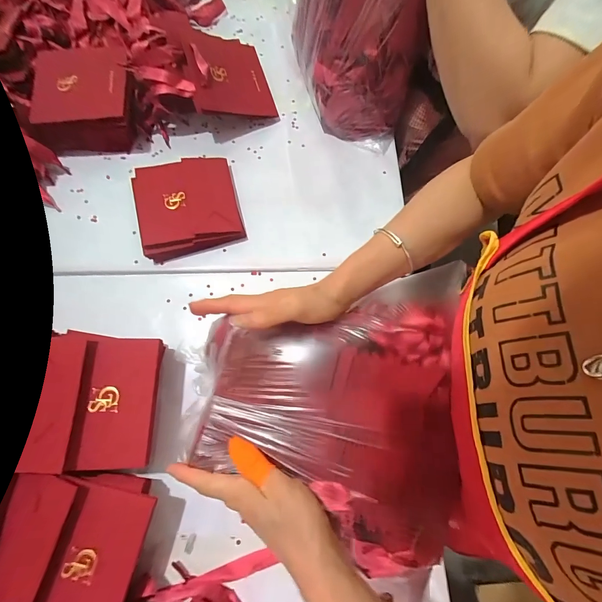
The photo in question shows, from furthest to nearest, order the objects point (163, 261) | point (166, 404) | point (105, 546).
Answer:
point (163, 261)
point (166, 404)
point (105, 546)

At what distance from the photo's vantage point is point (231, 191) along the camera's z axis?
0.505 meters

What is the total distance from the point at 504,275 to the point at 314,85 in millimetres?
466

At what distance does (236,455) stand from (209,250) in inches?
12.14

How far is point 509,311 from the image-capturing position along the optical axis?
0.162m

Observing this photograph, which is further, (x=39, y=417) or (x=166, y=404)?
(x=166, y=404)

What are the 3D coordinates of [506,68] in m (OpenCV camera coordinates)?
(0.212, -0.241, 0.329)

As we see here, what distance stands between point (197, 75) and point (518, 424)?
1.899 ft

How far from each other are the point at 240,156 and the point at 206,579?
0.579m

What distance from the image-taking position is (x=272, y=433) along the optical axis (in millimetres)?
269

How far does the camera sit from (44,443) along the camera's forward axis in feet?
1.104

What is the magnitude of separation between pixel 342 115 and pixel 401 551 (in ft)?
1.844

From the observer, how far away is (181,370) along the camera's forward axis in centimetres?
42.8

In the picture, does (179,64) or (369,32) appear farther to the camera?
(179,64)

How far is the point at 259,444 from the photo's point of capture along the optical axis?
265 millimetres

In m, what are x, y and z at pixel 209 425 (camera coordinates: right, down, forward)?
(-0.080, 0.108, 0.278)

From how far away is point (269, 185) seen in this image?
52.3cm

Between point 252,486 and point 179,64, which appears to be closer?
point 252,486

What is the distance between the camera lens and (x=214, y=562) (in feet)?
1.199

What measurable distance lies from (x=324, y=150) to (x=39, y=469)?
57.4 cm

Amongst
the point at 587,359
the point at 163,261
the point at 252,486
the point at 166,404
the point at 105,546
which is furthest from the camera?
the point at 163,261

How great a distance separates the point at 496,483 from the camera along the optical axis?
0.157m

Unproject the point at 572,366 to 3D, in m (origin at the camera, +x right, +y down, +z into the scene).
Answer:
(0.117, 0.028, 0.137)
